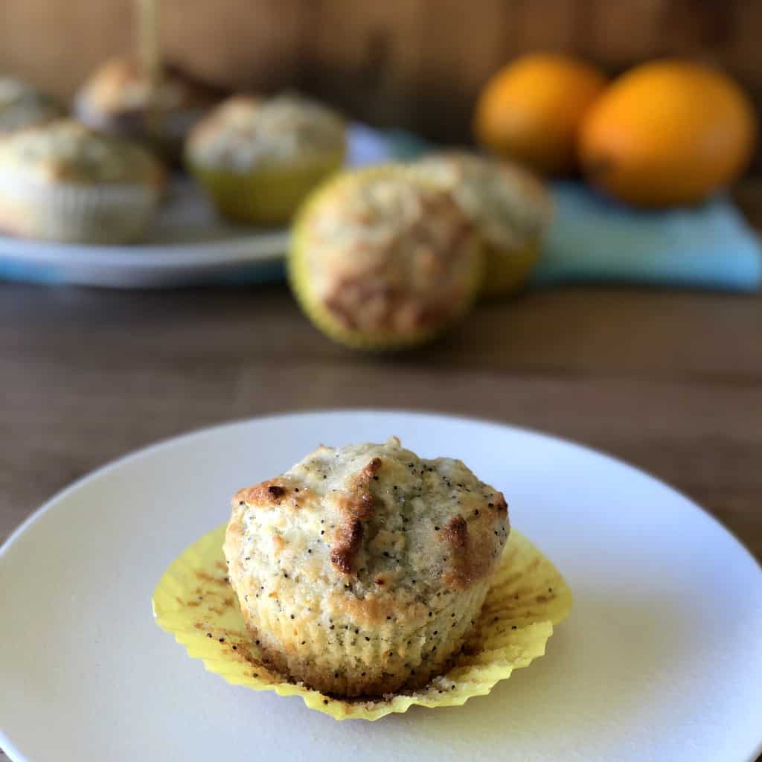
Find the distance between the poppy seed muffin seen at [363, 565] and the camera.
A. 8 inches
B. 2 inches
C. 14 inches
D. 4 inches
C
How far away from the viewer does the yellow paper cupcake liner seen at [470, 673] sit?
A. 58 inches
B. 14 inches
C. 22 inches
D. 36 inches
B
What depth would a depth sensor at the camera report for point [400, 504]?
A. 14 inches
B. 7 inches
A
